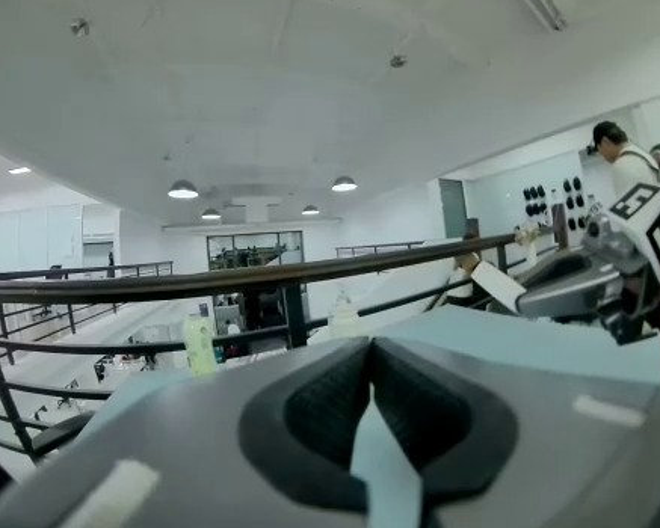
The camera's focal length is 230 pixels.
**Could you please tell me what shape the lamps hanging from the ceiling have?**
The hanging lamps are dome-shaped.

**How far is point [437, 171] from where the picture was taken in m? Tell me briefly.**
3.67 m.

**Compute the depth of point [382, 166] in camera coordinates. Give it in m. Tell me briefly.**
Roughly 5.13 m.

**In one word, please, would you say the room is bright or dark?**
Bright

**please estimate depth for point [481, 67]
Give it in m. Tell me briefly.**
Looks like 2.16 m.

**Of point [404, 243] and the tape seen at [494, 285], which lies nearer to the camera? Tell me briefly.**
Should be the tape seen at [494, 285].

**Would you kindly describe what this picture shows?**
A wide-angle view past a gripper with dark jaws shows a bright white indoor space with black railings, hanging lamps, a bottle with yellow-green contents, and a person in a dark cap beside some equipment on the right.

